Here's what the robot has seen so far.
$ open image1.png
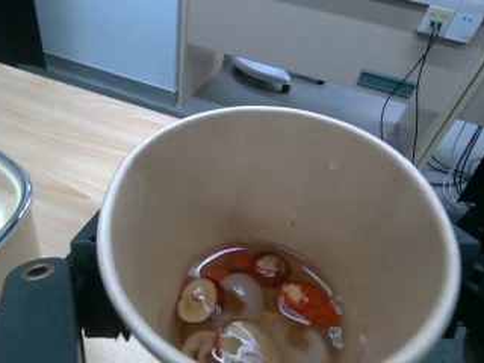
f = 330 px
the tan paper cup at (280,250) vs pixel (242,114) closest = pixel (242,114)
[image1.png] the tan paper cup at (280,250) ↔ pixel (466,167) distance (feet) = 6
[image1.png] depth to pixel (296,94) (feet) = 6
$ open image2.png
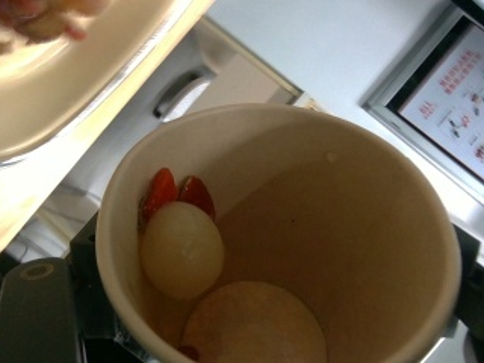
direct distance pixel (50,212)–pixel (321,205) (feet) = 5
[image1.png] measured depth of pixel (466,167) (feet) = 5
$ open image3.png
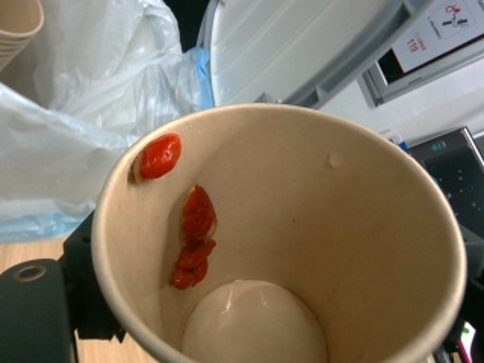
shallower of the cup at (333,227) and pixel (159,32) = cup at (333,227)
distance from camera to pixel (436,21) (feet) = 4
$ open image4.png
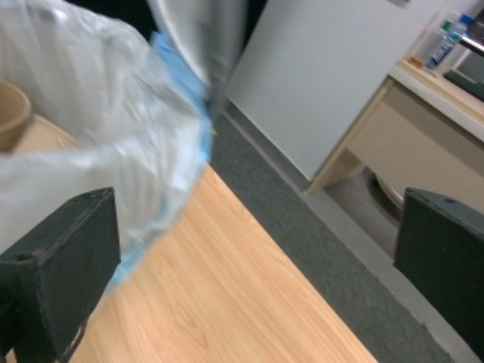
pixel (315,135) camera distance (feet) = 5
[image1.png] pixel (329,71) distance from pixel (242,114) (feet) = 4
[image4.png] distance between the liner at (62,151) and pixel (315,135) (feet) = 5
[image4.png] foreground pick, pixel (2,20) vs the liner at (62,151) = liner at (62,151)
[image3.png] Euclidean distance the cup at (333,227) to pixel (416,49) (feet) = 5
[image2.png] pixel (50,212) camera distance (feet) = 5
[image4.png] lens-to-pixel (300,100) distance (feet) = 5
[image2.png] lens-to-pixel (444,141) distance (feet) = 5
